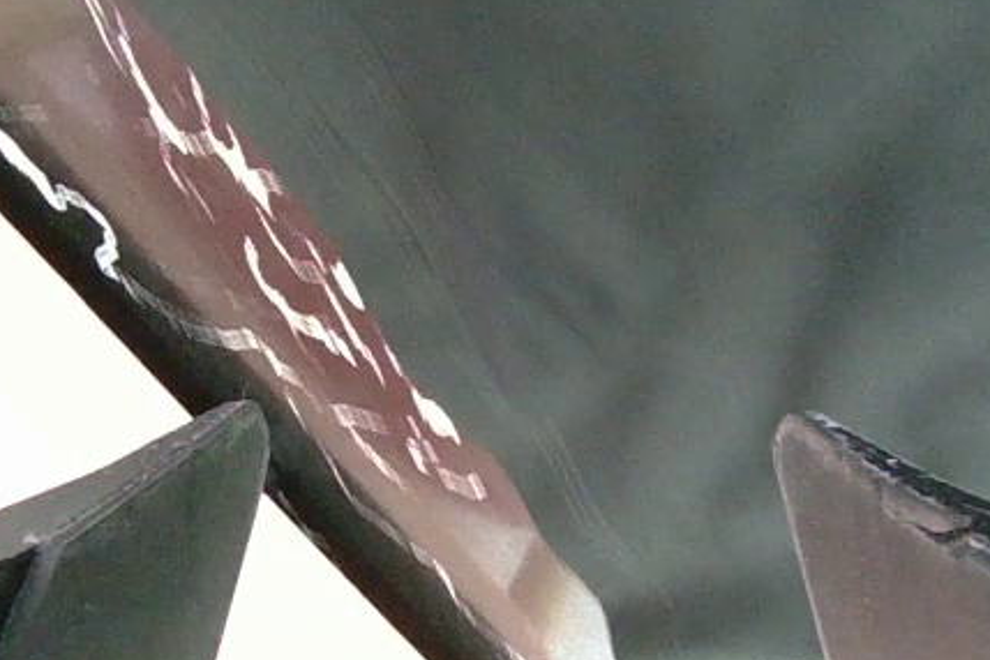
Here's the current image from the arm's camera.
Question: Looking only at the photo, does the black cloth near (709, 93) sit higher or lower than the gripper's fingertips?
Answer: higher

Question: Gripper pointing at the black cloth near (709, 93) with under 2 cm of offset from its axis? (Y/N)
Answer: N

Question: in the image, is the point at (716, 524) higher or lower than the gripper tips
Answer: lower

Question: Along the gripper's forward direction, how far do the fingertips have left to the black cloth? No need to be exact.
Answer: 6 cm

